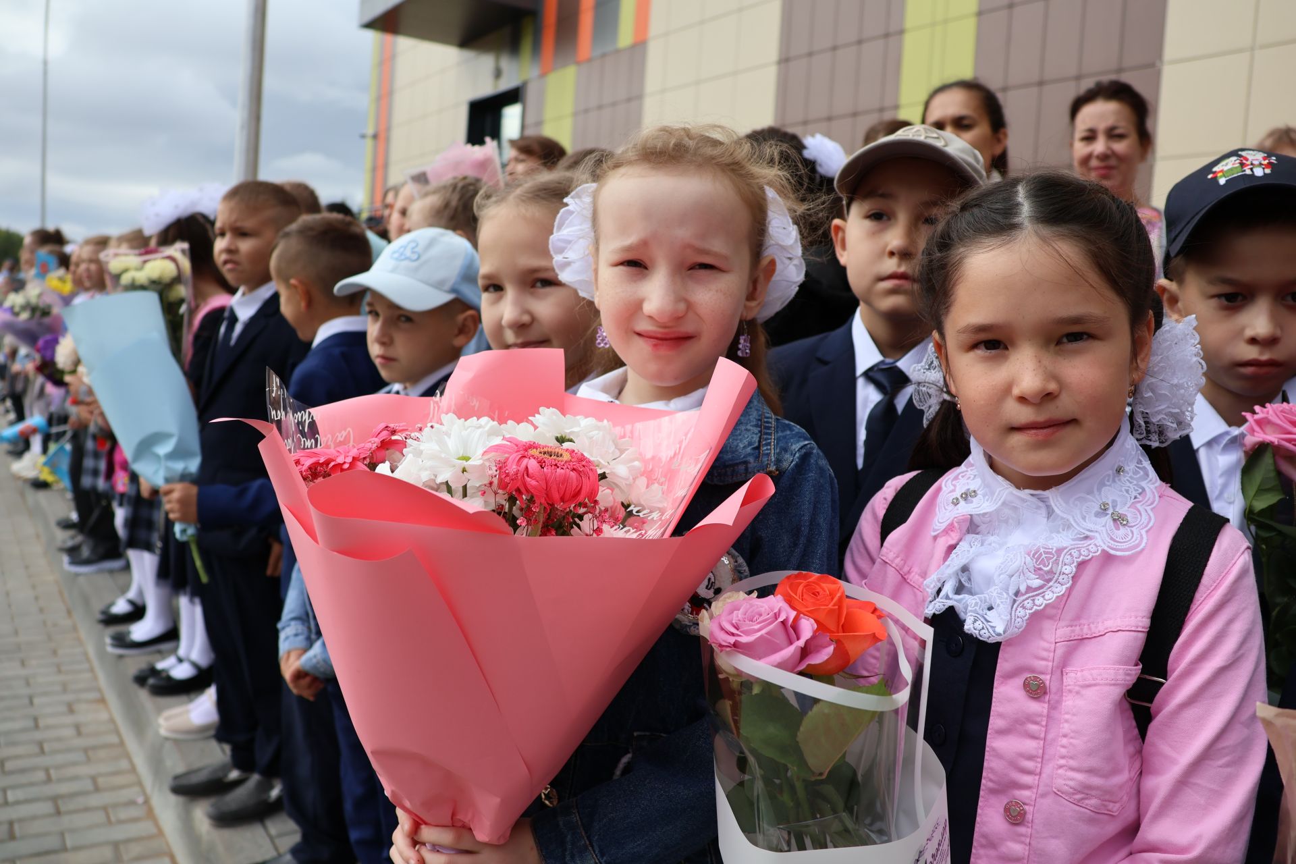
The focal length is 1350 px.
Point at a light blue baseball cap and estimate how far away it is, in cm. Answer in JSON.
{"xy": [421, 272], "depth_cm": 184.1}
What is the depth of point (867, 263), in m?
1.554
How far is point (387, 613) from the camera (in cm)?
95.0
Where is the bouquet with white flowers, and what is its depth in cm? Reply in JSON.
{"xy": [158, 281], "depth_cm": 241.8}
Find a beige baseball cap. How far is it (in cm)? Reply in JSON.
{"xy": [915, 150], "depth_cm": 151.4}
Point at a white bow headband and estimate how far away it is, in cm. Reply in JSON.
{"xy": [581, 248], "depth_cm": 136.9}
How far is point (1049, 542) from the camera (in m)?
1.132
